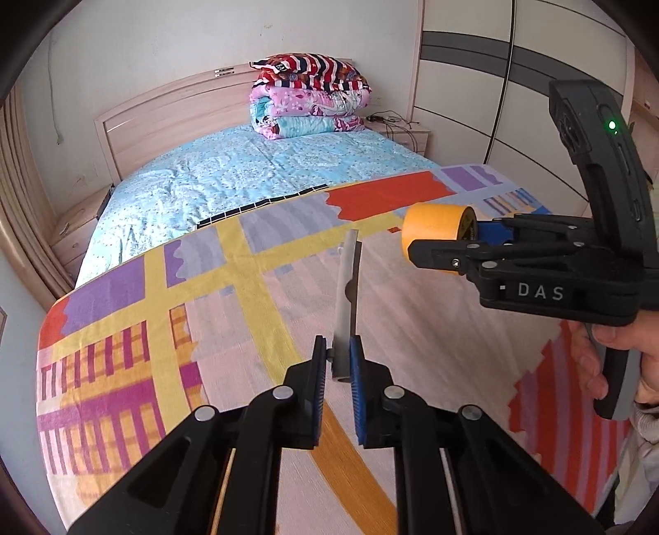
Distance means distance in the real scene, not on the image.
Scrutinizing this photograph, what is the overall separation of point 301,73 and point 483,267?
141.1 centimetres

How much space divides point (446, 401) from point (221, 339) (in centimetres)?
16.6

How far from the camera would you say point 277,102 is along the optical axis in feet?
3.41

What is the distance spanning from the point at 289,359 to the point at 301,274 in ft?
0.25

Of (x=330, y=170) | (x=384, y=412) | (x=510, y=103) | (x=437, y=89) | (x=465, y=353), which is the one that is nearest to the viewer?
(x=384, y=412)

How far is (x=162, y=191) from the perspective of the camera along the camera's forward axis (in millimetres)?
853

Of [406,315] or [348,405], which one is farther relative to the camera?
[406,315]

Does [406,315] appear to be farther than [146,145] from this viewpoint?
No

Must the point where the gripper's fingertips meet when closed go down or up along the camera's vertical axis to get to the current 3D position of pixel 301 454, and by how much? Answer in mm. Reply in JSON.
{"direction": "down", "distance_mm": 68}

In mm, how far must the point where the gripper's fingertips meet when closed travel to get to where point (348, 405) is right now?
47

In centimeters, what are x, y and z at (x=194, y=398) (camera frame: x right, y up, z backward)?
(-9.6, -7.9, -13.9)

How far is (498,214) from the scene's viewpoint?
0.960 feet

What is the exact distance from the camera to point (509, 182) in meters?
0.37

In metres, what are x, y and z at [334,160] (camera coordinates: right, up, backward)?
(-0.010, 0.518, -0.992)

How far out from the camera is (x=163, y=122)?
41.70 inches

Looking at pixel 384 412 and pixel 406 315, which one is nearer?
pixel 384 412

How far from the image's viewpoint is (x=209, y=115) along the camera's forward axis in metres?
1.21

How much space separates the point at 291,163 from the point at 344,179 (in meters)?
0.27

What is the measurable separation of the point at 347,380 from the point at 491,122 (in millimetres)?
1988

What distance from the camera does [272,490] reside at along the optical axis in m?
0.04

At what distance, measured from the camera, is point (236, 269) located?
21.0 cm

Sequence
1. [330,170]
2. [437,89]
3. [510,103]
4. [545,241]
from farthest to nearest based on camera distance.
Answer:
[437,89] → [510,103] → [330,170] → [545,241]

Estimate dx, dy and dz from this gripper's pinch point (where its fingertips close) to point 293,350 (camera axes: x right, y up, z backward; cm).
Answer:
(-2.9, -1.2, -3.8)

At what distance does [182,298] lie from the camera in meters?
0.19

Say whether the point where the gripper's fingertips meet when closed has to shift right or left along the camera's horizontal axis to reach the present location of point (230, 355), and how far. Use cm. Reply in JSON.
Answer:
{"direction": "left", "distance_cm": 7.5}

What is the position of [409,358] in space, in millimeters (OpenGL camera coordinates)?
(52, -54, -168)

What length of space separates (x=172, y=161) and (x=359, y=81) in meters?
1.19
